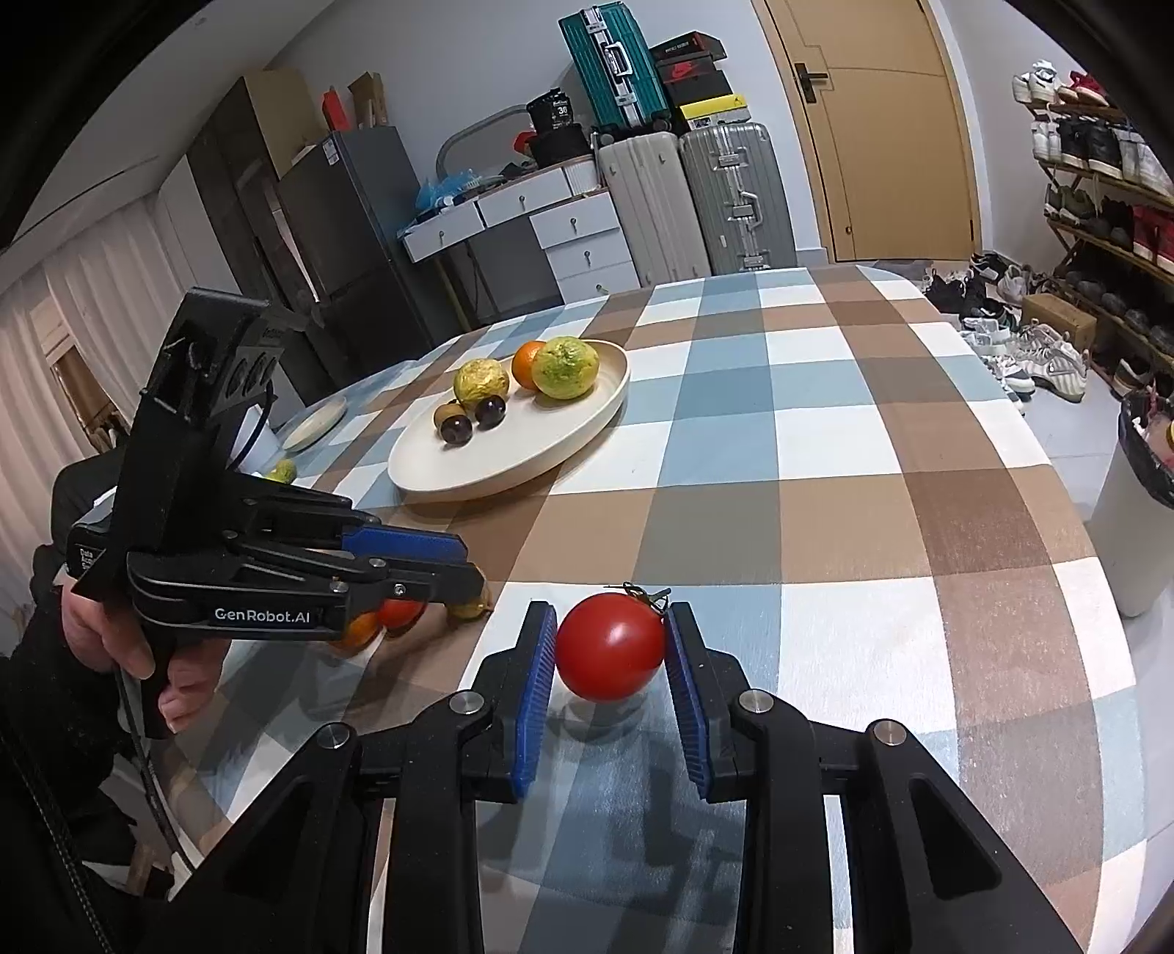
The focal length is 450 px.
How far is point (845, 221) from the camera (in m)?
1.64
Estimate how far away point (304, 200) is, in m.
1.50
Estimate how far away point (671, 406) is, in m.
0.30
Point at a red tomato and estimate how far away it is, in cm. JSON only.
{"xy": [609, 643], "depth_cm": 11.3}
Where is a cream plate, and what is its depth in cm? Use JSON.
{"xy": [328, 415], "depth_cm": 89.6}
